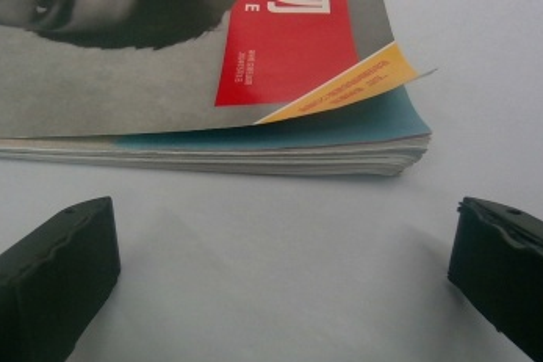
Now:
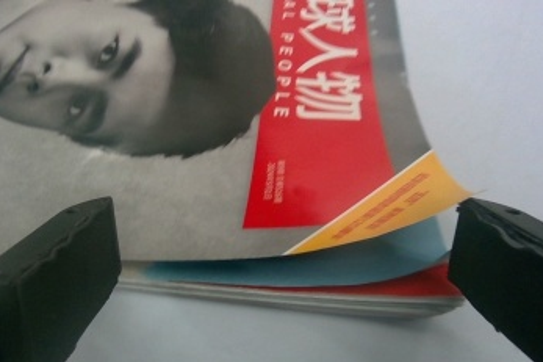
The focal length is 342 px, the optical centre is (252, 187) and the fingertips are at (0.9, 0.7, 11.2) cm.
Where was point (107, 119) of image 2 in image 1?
[75, 17]
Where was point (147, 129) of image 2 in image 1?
[117, 25]
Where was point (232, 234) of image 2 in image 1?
[204, 110]
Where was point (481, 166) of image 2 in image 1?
[444, 53]
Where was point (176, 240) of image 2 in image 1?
[150, 117]
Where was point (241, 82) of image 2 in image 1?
out of view
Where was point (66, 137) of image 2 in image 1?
[33, 33]
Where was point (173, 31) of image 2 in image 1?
out of view
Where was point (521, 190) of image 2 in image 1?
[483, 72]
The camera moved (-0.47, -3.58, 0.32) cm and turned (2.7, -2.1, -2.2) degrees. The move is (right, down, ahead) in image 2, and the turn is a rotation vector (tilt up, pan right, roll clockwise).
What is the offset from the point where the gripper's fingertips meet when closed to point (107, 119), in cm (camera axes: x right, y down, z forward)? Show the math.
In image 1: (75, 17)
Lens distortion: small
Corrected for the turn = (75, 17) rotated by (-2.7, 2.1, 2.2) degrees = (100, 33)
Disparity in y = 33 - 119 = -86 px
Pixels from centre = 33 - 187 = -154 px
Depth = (focal length × move down - pixels from centre × move ahead) / disparity = (342 × (-3.58) - (-154) × 0.32) / (-86) = (-1224.36 - (-49.28)) / (-86) = -1175.08 / (-86) = 13.7 cm
Right of the camera = (x - centre x) × depth / focal length = (107 - 252) × 13.7 / 342 = -5.8 cm
Down from the camera = (y - centre y) × depth / focal length = (119 - 187) × 13.7 / 342 = -2.7 cm
Offset = (right, down, depth) - fingertips = (-5.8, -2.7, 13.7) - (0.9, 0.7, 11.2) = (-6.7, -3.4, 2.5) cm
Between the fingers? no
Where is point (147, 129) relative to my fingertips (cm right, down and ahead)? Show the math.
In image 1: (117, 25)
Lens distortion: small
Corrected for the turn = (117, 25) rotated by (-2.7, 2.1, 2.2) degrees = (140, 42)
Disparity in y = 42 - 129 = -87 px
Pixels from centre = 42 - 187 = -145 px
Depth = (focal length × move down - pixels from centre × move ahead) / disparity = (342 × (-3.58) - (-145) × 0.32) / (-87) = (-1224.36 - (-46.4)) / (-87) = -1177.96 / (-87) = 13.5 cm
Right of the camera = (x - centre x) × depth / focal length = (147 - 252) × 13.5 / 342 = -4.1 cm
Down from the camera = (y - centre y) × depth / focal length = (129 - 187) × 13.5 / 342 = -2.3 cm
Offset = (right, down, depth) - fingertips = (-4.1, -2.3, 13.5) - (0.9, 0.7, 11.2) = (-5.0, -3.0, 2.3) cm
Between the fingers? no
